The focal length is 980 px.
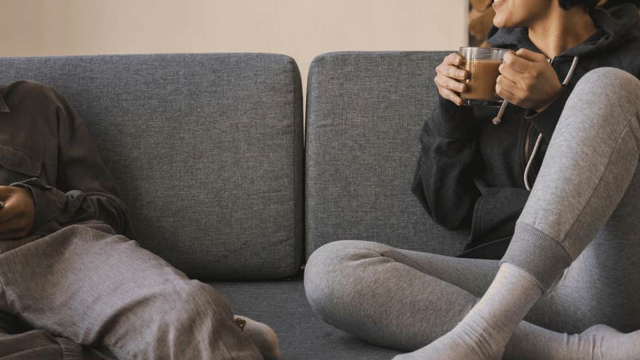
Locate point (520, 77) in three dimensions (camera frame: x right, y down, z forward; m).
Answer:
(0.30, -0.15, 1.48)

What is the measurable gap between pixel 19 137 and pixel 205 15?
2393mm

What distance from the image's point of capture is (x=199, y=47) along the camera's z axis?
3.98 metres

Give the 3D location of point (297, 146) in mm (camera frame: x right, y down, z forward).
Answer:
(-43, -64, 1874)

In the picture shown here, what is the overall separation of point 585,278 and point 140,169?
83 cm

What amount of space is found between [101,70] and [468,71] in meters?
0.73

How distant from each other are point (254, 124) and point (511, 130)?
0.47m

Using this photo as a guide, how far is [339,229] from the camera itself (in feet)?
5.97

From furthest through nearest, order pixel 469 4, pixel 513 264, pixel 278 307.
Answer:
1. pixel 469 4
2. pixel 278 307
3. pixel 513 264

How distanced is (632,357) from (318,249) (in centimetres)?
50

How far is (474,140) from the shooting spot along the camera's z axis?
5.67 feet

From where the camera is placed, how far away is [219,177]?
1.83 m

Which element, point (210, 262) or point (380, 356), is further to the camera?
point (210, 262)

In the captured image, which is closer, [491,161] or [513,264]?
[513,264]

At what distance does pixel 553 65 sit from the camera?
5.55 feet

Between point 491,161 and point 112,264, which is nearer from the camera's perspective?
point 112,264

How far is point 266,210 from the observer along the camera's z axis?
1.83m

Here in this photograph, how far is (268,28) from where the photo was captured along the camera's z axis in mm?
3981

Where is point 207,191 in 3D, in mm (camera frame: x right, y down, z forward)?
(-210, 22, 1819)

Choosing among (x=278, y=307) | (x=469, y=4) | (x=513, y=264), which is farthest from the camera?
(x=469, y=4)

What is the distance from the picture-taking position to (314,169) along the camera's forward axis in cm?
184

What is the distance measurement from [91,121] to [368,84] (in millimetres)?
527

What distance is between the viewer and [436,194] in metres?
1.73
